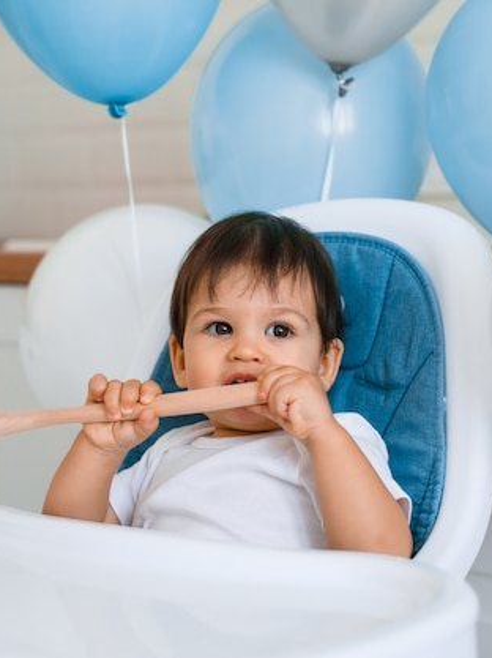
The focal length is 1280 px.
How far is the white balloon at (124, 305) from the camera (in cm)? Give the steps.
Edges: (136, 205), (64, 406)
Real size ≈ 27.0 cm
Size in the image = √((136 − 64)² + (406 − 205)²) = 214 px
Distance from the camera = focal length × real size / size in the image = 1280 × 27.0 / 214 = 161.5 cm
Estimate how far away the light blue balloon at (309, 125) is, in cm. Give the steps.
Edges: (190, 117), (425, 117)
Real size ≈ 29.7 cm
Size in the image = 425 − 190 = 235 px
Distance from the camera = focal length × real size / size in the image = 1280 × 29.7 / 235 = 161.8 cm
